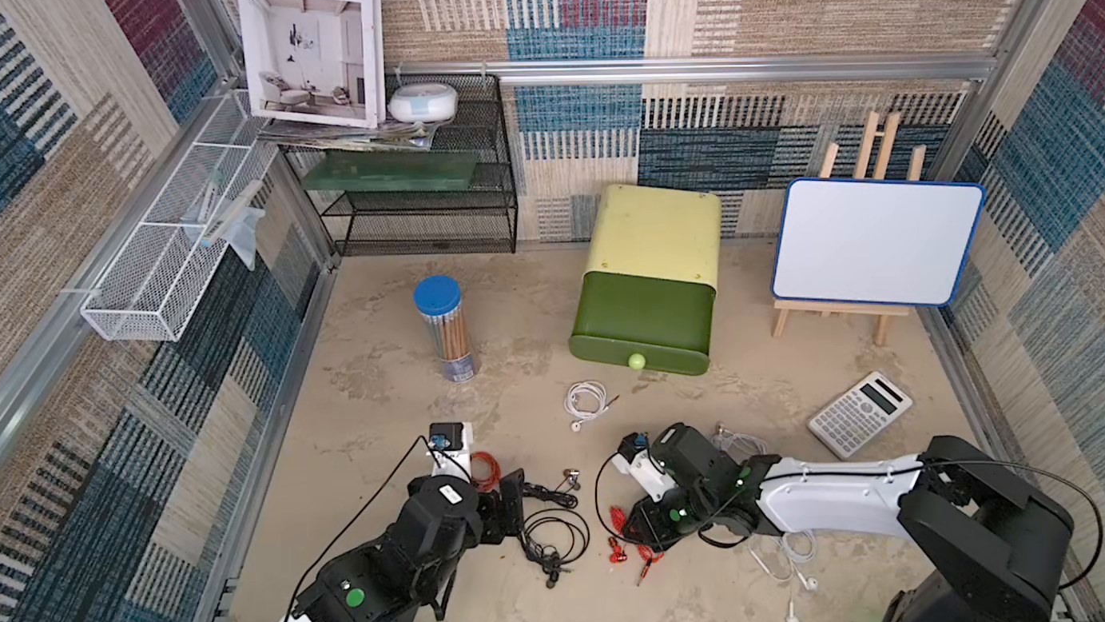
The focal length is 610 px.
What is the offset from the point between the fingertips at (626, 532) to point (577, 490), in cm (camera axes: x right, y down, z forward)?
-7.1, -4.6, 4.2
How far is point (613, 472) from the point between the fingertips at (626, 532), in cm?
10.0
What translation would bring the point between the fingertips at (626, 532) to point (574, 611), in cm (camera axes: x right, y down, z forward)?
-7.3, 9.1, -4.3
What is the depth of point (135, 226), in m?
0.716
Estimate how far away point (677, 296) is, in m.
0.911
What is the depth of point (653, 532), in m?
0.767
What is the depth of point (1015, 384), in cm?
97.4
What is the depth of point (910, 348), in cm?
106.5
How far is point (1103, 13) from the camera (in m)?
0.779
